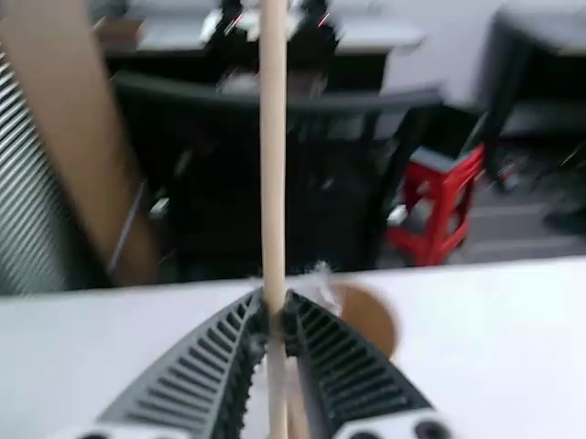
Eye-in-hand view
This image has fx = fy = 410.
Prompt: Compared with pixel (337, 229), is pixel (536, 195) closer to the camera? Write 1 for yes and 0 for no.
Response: 0

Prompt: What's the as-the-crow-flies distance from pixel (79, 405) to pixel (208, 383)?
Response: Close to 402 millimetres.

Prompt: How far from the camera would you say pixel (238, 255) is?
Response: Maybe 892 millimetres.

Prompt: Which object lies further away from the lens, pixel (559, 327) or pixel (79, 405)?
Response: I think pixel (559, 327).

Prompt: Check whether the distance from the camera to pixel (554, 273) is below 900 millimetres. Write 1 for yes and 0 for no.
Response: 1

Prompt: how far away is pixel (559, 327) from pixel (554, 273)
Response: It's about 99 millimetres.

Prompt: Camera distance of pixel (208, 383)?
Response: Estimated at 89 millimetres.

